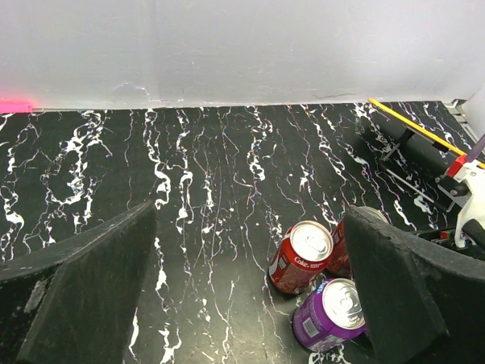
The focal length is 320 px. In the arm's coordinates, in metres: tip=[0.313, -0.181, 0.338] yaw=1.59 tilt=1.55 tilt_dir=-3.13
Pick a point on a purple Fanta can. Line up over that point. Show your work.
Purple Fanta can: at (330, 319)
Spot straight below the gripper: (208, 346)
Error right in the picture: about 0.120 m
Error up in the picture: about 0.010 m
Picture right, in the arm's axes = (cos(yaw), sin(yaw)) = (cos(1.59), sin(1.59)) = (-0.019, 1.000)
Picture up, in the arm's axes = (-sin(yaw), cos(yaw)) = (-1.000, -0.019)
Move = error right * picture right + error up * picture up = 0.120 * (-0.019, 1.000) + 0.010 * (-1.000, -0.019) = (-0.012, 0.120) m
New position = tip + move = (0.313, -0.181) + (-0.012, 0.120) = (0.301, -0.061) m
Length of the move = sqrt((-0.012)^2 + 0.120^2) = 0.121 m
Lined up before the move (within 0.02 m)? 0.121 >= 0.02, so no
